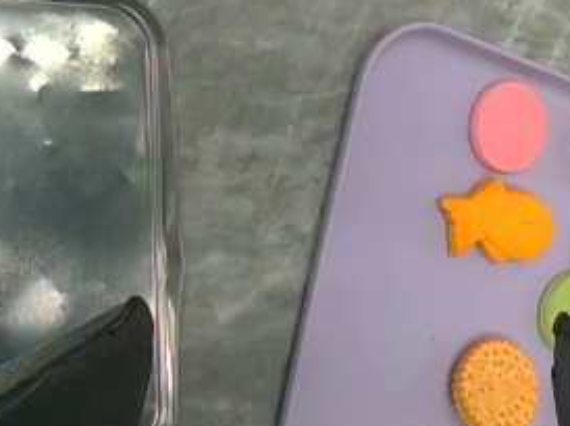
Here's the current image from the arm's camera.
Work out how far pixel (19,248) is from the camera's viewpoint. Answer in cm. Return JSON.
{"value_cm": 31.1}
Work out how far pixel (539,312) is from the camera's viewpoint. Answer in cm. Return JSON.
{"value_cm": 41.1}
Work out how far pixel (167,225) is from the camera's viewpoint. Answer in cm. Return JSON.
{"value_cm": 33.2}
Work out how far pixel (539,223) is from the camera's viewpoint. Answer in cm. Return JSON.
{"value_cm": 39.0}
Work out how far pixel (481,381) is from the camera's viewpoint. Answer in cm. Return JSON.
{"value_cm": 38.3}
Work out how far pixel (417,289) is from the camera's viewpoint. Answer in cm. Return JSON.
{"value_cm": 38.1}
